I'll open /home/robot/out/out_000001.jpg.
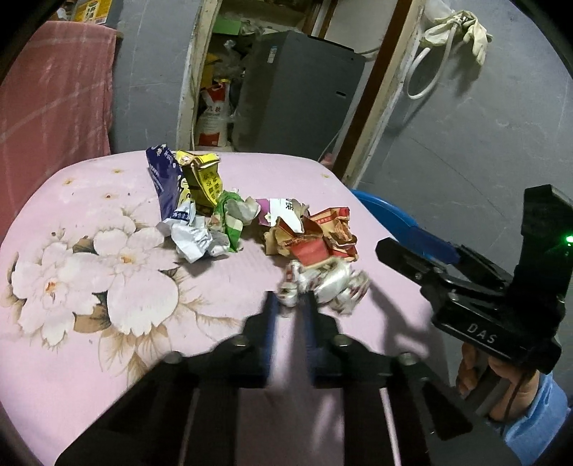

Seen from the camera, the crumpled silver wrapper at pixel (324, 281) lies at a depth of 5.1 inches.
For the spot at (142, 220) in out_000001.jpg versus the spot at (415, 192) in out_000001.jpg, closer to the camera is the spot at (142, 220) in out_000001.jpg.
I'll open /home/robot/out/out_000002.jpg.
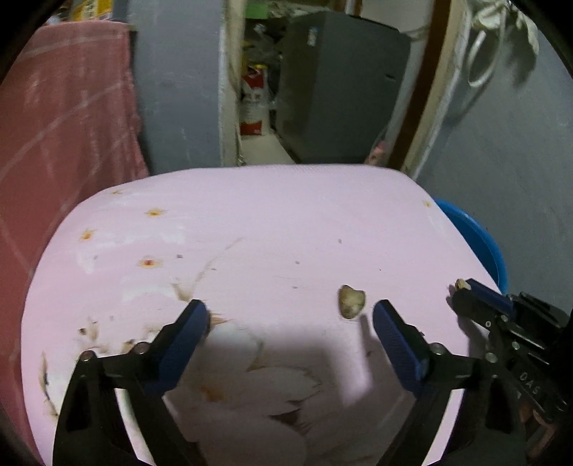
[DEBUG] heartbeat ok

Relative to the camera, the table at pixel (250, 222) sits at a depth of 6.7 inches.
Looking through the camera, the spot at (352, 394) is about 3.5 inches away.
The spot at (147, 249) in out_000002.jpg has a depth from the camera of 5.4 inches.
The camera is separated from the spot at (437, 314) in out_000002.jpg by 4.9 inches.
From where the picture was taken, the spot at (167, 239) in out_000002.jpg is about 5.8 inches away.
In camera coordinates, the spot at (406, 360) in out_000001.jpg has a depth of 2.5 inches.
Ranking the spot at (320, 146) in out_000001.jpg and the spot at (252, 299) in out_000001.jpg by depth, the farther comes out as the spot at (320, 146) in out_000001.jpg.
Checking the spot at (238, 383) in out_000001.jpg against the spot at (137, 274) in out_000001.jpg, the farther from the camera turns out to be the spot at (137, 274) in out_000001.jpg.
